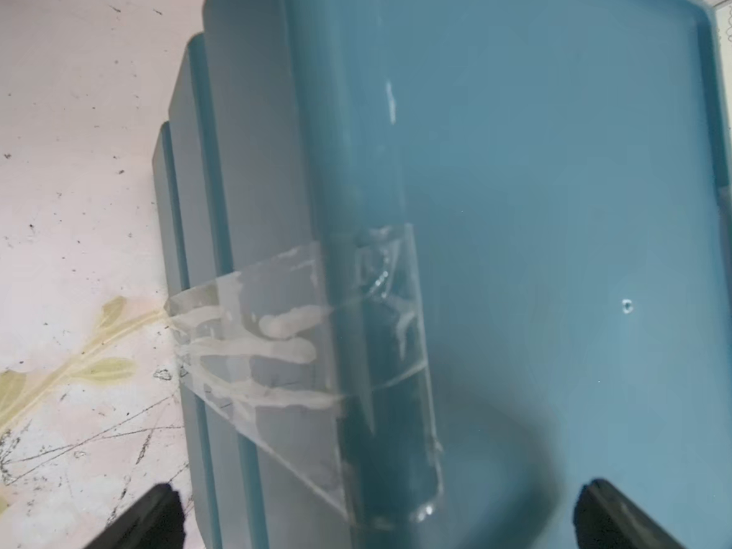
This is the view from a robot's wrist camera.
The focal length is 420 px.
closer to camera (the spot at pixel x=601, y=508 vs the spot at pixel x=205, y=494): spot at pixel x=601, y=508
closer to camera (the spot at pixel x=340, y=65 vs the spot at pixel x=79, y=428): spot at pixel x=340, y=65
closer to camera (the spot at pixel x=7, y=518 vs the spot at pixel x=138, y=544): spot at pixel x=138, y=544
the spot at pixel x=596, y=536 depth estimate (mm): 88
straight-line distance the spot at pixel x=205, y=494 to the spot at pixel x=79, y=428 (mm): 81
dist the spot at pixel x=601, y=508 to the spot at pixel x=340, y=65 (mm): 96
